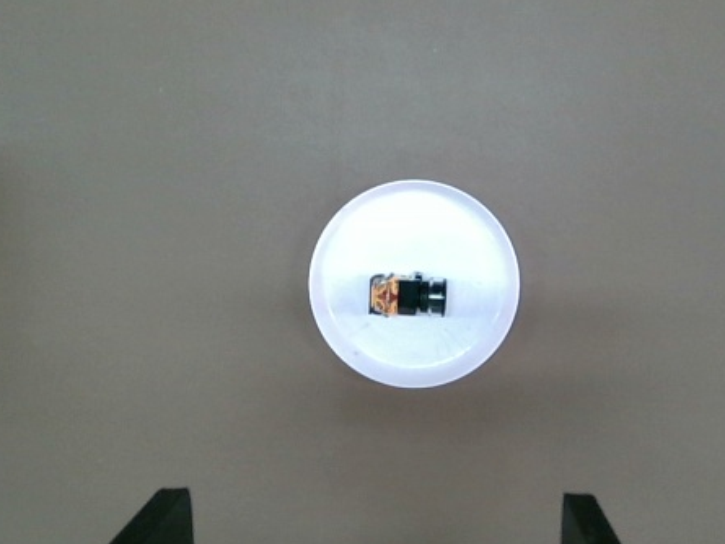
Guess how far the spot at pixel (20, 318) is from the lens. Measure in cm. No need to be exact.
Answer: 61 cm or so.
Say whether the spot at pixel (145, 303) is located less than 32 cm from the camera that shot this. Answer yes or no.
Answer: no
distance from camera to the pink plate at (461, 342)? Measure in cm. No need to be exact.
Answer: About 57 cm from the camera.
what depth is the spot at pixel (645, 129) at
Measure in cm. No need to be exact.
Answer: Its depth is about 53 cm.
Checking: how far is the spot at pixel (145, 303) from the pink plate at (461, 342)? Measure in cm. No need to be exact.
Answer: Approximately 29 cm.
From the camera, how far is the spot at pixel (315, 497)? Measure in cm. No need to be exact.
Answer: Depth: 60 cm.
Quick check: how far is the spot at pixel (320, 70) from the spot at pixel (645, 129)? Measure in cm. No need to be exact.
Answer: 29 cm
